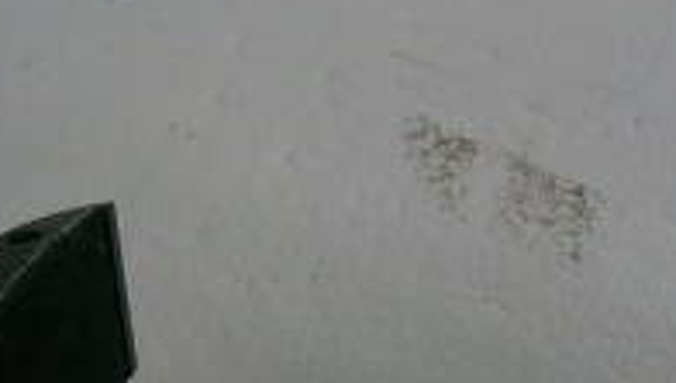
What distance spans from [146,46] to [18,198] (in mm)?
54

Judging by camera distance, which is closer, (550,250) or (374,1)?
(550,250)

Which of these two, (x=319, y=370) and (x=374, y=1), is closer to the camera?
(x=319, y=370)

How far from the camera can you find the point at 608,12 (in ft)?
0.683

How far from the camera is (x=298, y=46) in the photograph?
20.7 cm

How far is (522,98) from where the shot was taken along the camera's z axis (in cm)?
19.2

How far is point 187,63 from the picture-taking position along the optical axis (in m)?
0.206

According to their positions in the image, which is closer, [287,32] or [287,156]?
[287,156]

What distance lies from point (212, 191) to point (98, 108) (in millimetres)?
42

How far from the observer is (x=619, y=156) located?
179 millimetres

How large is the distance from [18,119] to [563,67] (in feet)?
0.467

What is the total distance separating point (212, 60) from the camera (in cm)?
20.6

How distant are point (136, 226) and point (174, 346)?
33 millimetres

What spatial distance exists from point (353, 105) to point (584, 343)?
83 mm

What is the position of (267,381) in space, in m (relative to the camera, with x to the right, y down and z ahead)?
(-0.014, 0.039, 0.154)

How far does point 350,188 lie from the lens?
0.180 meters

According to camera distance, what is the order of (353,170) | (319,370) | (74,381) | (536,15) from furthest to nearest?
(536,15) → (353,170) → (319,370) → (74,381)

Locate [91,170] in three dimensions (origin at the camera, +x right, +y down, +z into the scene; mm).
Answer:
(-59, -5, 188)

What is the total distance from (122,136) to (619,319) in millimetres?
127

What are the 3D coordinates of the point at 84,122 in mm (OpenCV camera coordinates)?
(-64, -17, 197)

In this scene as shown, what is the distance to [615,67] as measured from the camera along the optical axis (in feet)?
0.644

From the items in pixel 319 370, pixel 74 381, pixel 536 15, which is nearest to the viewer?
pixel 74 381

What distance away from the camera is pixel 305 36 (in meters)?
0.209
